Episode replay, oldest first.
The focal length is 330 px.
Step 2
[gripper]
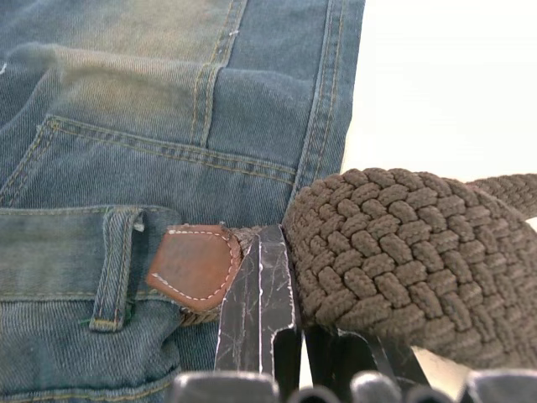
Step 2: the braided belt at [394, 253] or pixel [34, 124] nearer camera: braided belt at [394, 253]
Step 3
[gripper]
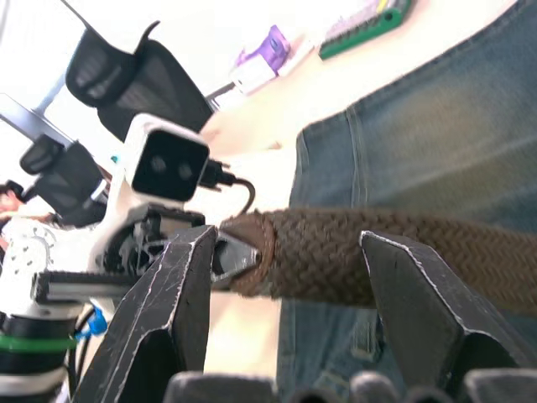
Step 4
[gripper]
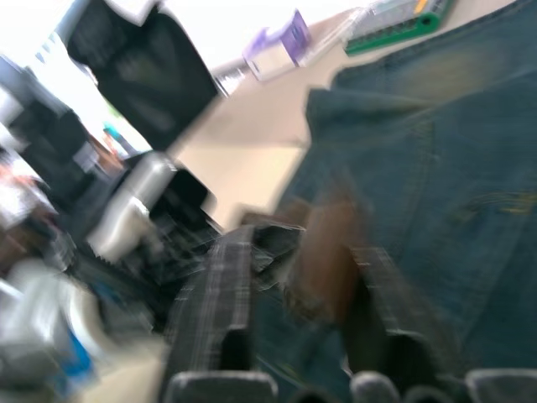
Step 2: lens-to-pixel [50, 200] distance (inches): 6.6
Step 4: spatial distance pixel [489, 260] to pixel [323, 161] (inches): 7.8
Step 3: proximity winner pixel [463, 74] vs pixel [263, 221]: pixel [263, 221]
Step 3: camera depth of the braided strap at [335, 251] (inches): 4.3
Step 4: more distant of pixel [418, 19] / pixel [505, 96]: pixel [418, 19]
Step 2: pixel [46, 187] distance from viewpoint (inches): 6.7
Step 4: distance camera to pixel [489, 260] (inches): 7.8
